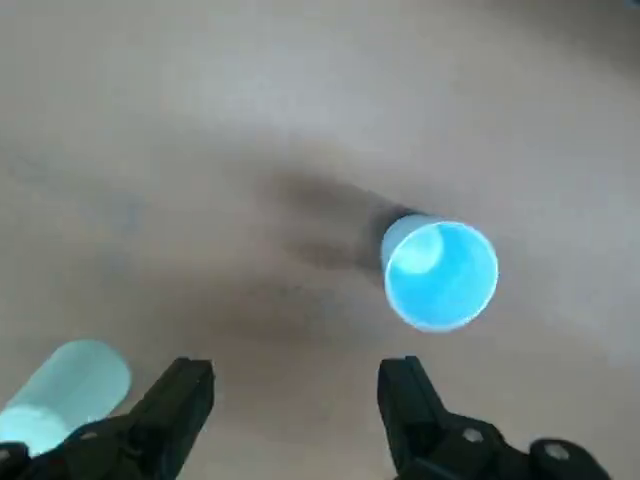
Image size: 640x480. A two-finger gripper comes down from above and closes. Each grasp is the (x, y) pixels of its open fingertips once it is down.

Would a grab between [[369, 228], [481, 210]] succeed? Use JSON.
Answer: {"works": false, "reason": "slips"}

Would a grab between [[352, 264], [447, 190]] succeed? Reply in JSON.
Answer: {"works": false, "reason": "slips"}

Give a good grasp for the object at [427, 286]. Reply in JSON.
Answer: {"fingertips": [[374, 282], [452, 212]]}

